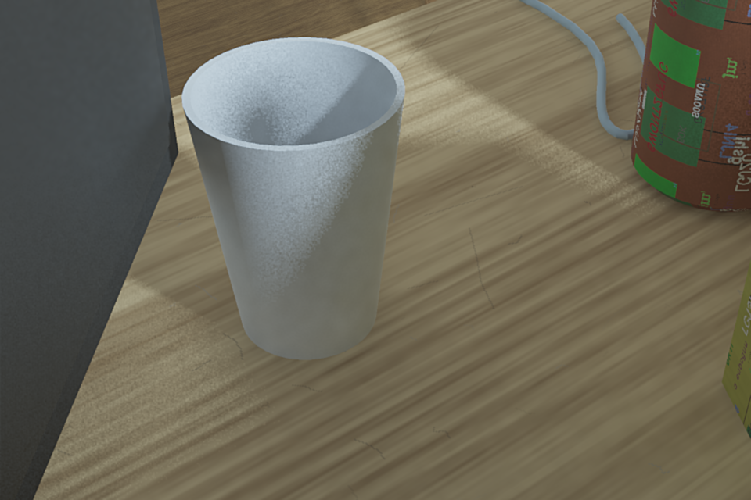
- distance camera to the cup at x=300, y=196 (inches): 16
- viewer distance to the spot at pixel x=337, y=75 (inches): 18
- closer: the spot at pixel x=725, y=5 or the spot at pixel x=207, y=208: spot at pixel x=725, y=5
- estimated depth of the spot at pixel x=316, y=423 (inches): 17
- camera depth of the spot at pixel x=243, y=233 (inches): 17
